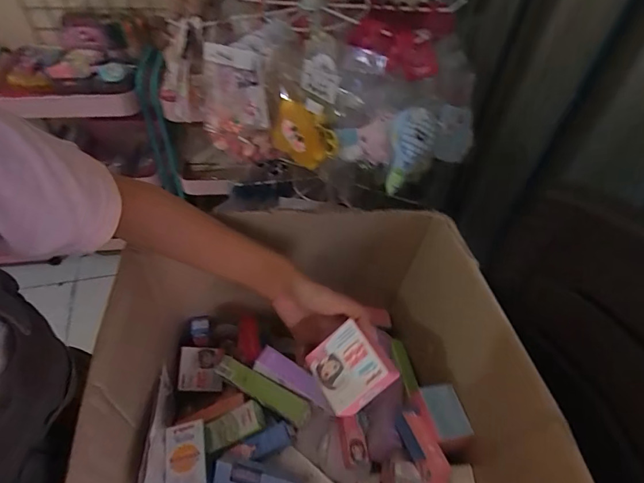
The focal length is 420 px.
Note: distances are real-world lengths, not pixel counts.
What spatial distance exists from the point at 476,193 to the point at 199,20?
27.03 inches

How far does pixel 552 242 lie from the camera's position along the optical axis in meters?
0.394

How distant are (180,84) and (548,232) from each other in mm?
465

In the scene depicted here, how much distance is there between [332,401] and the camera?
1.218ft

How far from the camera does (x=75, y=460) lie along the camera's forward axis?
0.973ft

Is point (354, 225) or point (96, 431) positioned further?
point (354, 225)

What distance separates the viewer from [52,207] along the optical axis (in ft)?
0.931

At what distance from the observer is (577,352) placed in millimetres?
407

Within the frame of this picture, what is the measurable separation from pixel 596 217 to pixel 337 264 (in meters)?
0.279

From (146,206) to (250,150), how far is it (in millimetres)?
199

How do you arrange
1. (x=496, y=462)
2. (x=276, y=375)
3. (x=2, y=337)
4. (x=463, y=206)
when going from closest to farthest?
(x=2, y=337), (x=496, y=462), (x=276, y=375), (x=463, y=206)

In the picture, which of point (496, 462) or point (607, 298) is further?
point (496, 462)

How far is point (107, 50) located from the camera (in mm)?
1094

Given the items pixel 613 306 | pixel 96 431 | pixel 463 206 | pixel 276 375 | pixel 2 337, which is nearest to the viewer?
pixel 2 337

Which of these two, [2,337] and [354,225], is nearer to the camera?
[2,337]

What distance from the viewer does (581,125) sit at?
0.537m

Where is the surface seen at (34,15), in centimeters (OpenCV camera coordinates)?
(-74.0, -58.2, 107.6)

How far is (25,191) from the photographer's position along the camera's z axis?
0.267m

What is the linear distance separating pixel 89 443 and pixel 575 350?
1.438 feet

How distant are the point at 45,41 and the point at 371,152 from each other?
1.077 metres

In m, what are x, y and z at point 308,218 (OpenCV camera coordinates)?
(-0.015, -0.026, 0.473)

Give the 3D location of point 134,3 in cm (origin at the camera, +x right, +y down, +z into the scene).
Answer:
(-47.1, -59.7, 104.8)

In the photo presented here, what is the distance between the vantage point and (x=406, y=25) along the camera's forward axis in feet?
1.591
